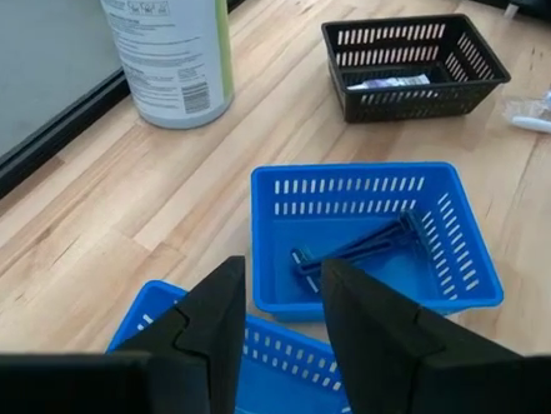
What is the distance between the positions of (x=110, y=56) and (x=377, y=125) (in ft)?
6.314

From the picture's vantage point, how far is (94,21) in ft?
6.987

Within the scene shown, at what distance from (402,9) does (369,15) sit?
0.157 feet

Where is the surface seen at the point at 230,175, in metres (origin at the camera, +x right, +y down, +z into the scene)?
(-0.043, -0.029, 0.377)

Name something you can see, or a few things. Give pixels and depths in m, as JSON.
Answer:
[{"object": "blue razor", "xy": [367, 244], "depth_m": 0.328}]

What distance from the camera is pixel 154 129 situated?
40.9 centimetres

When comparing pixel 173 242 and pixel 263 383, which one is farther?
pixel 173 242

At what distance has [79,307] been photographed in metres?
0.301

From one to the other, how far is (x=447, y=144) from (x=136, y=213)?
11.93 inches

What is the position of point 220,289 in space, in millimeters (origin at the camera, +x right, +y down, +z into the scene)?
(-12, 17, 84)

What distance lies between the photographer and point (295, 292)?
1.019ft

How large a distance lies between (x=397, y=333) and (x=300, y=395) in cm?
22.5

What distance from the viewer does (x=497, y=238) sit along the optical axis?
346mm

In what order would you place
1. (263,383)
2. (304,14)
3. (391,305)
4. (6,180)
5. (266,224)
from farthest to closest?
(304,14) > (6,180) > (266,224) > (263,383) > (391,305)

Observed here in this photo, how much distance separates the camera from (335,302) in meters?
0.093

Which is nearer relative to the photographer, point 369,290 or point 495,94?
point 369,290

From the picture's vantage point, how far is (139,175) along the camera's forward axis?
0.375 meters

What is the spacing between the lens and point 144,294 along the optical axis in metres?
0.249
